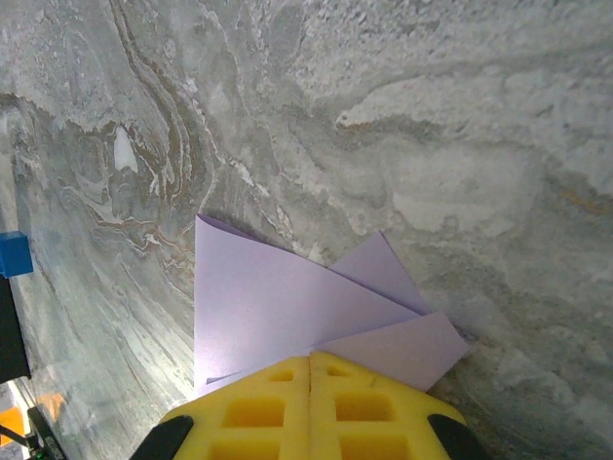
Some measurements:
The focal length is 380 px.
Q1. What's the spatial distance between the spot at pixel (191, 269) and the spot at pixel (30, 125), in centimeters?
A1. 19.4 centimeters

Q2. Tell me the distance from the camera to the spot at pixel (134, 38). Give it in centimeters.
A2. 12.9 centimeters

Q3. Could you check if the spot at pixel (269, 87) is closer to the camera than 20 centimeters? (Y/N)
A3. Y

